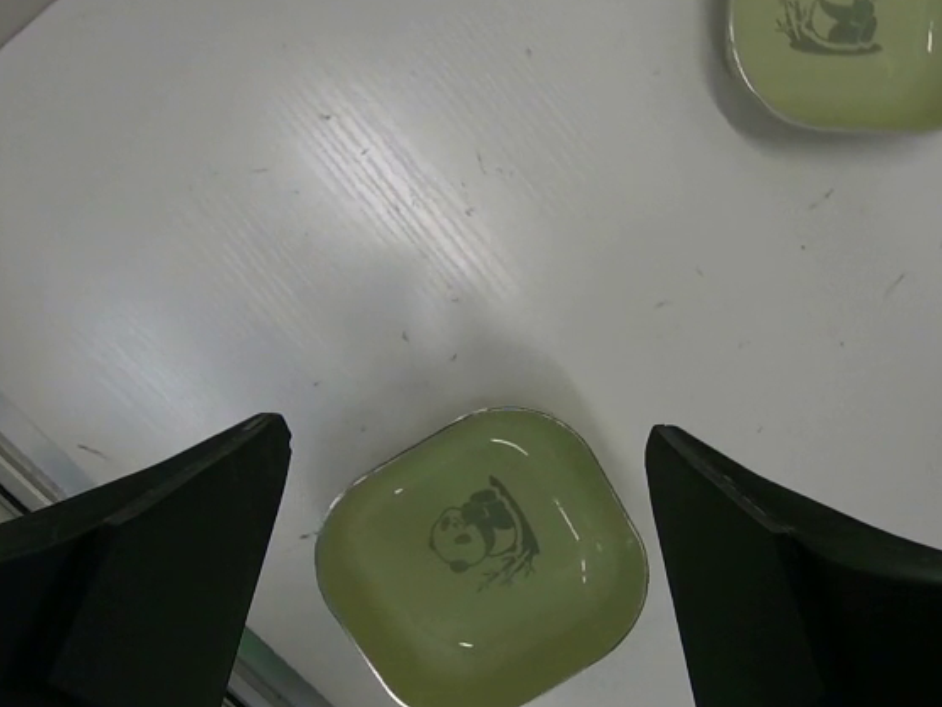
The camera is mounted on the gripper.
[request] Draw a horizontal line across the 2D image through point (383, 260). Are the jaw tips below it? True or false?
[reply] True
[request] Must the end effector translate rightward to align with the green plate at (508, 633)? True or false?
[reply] True
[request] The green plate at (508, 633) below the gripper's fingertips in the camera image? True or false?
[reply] True
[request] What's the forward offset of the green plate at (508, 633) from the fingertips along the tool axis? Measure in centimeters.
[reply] 2.9
